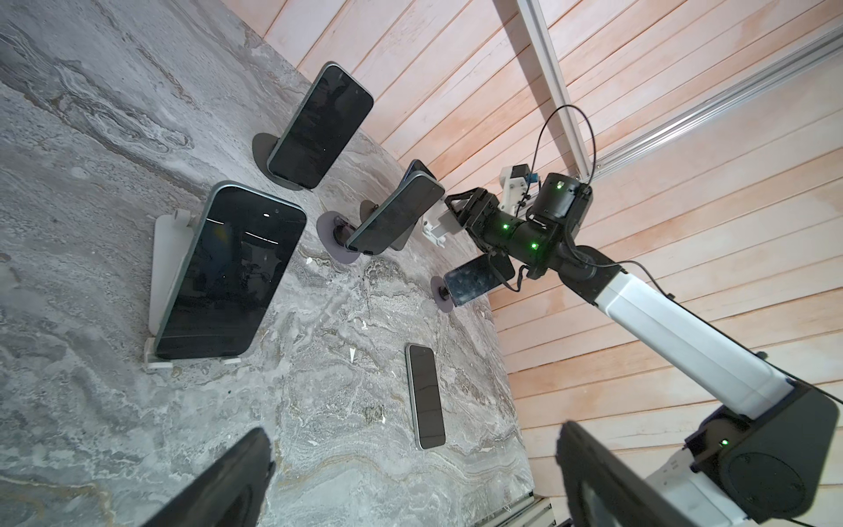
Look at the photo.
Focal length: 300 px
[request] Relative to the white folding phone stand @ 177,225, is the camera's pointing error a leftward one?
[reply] no
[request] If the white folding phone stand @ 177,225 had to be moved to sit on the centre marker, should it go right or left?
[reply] right
